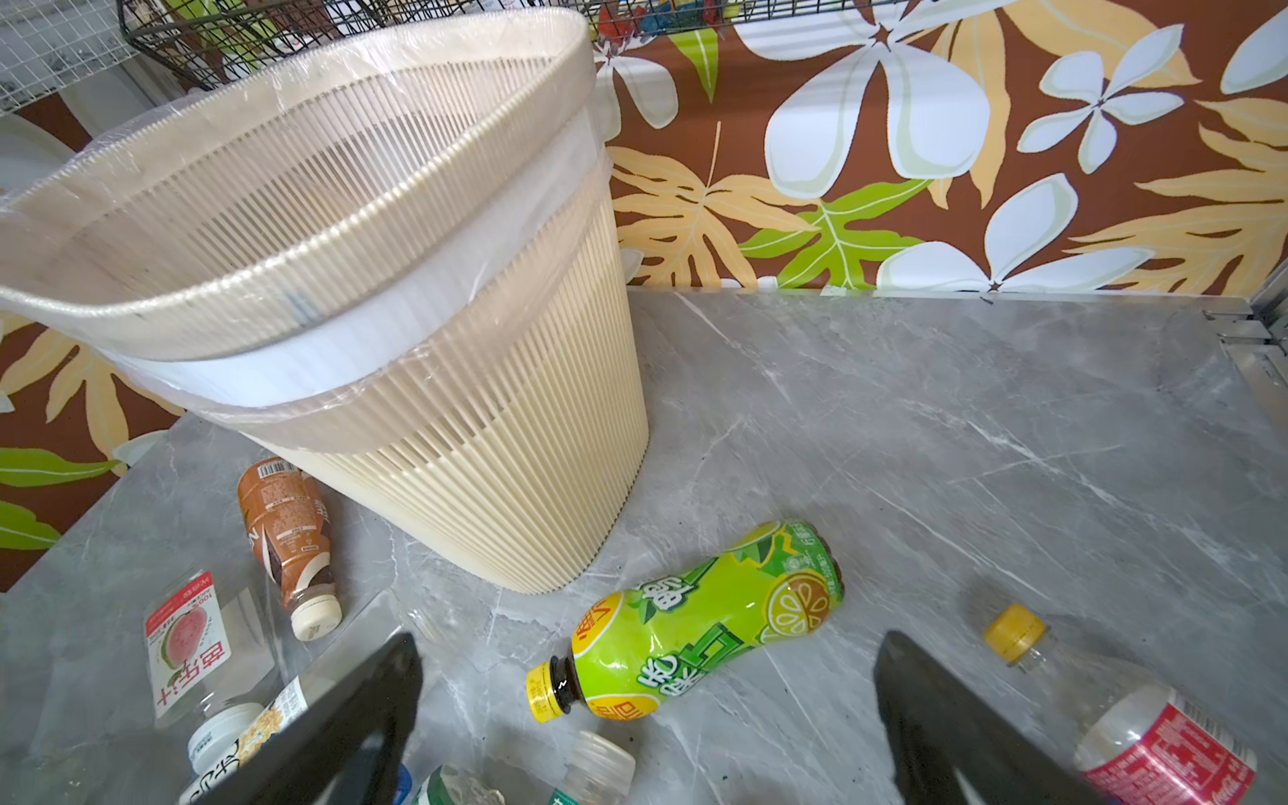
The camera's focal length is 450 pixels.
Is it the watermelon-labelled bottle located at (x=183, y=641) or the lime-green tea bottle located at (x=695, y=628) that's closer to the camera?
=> lime-green tea bottle
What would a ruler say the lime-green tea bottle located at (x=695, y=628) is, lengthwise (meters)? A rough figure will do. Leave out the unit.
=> 0.21
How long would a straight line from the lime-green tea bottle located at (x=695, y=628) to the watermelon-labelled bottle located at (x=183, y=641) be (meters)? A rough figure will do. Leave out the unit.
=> 0.39
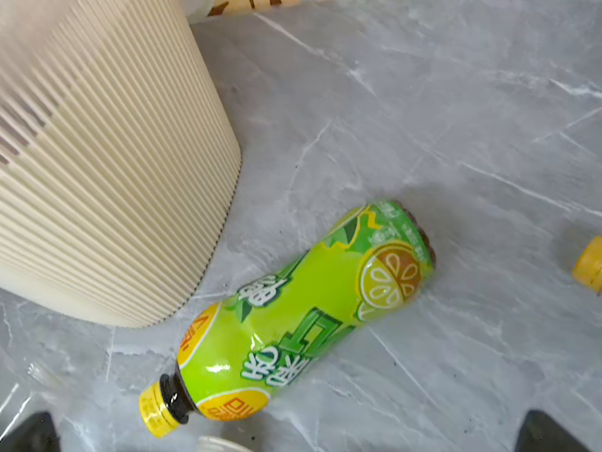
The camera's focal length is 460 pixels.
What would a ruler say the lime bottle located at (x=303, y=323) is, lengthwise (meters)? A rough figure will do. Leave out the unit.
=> 0.21
